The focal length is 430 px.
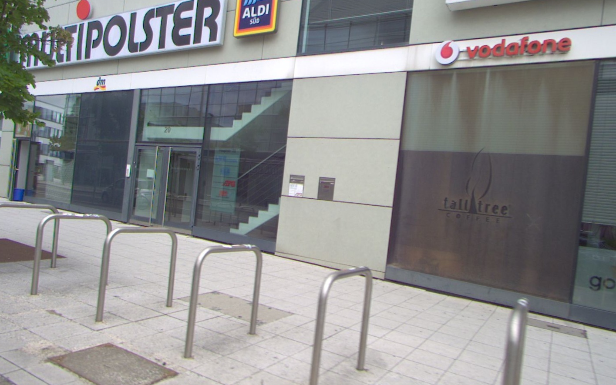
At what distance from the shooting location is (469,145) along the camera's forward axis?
741cm

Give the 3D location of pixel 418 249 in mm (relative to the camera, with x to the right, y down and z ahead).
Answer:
(2017, 1004, 7767)

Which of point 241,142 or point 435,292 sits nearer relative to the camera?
point 435,292

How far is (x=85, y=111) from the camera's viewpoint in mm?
13752

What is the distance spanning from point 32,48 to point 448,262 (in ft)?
24.2

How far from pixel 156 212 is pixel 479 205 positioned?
953 cm

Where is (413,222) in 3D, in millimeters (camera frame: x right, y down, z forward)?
(1934, 540, 7857)

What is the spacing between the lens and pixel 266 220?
10099 mm

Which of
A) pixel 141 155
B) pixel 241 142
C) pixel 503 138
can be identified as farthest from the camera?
pixel 141 155

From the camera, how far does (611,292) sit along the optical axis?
621cm

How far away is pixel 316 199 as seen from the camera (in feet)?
29.5

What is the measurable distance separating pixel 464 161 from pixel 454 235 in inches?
49.2

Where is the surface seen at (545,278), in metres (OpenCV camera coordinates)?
(3.73, 1.31, 6.67)

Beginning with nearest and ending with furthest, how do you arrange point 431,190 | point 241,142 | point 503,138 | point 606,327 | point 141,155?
point 606,327 < point 503,138 < point 431,190 < point 241,142 < point 141,155

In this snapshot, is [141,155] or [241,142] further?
[141,155]

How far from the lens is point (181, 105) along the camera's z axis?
13607 millimetres

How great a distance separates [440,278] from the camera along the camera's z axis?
7.45 metres

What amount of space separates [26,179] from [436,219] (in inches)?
618

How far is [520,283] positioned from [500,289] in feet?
1.08

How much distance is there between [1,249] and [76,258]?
1.28m

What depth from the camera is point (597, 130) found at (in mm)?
6495

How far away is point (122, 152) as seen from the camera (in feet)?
41.5
